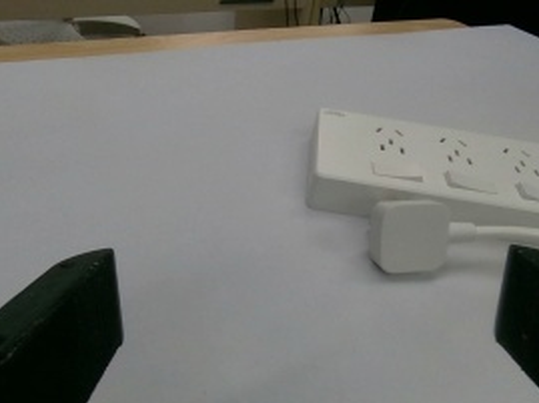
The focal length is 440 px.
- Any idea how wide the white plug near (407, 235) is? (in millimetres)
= 39
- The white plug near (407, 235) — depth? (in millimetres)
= 217
